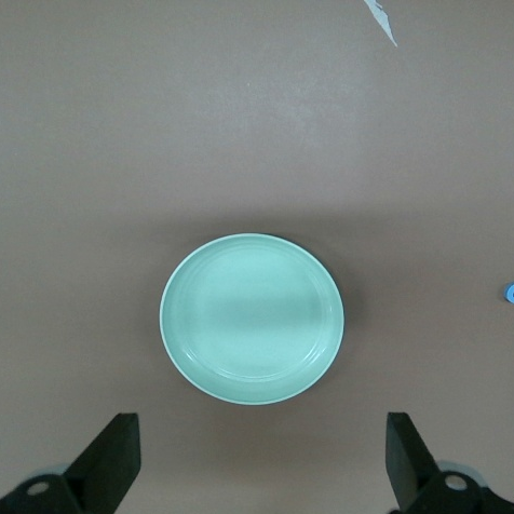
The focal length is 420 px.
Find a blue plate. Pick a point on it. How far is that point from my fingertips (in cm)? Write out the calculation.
Where the fingertips would meet: at (264, 422), depth ≈ 16.4 cm
Blue plate: at (252, 315), depth ≈ 47.4 cm
Forward = object depth - fingertip depth = 47.4 - 16.4 = 31.0 cm
Right of the fingertips ≈ -3.3 cm
Down from the fingertips ≈ -0.3 cm
Distance = √(forward² + right² + down²) = √(31.0² + (-3.3)² + (-0.3)²) = 31.2 cm
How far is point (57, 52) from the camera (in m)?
0.41
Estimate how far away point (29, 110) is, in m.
0.42
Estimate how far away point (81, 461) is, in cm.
11.6
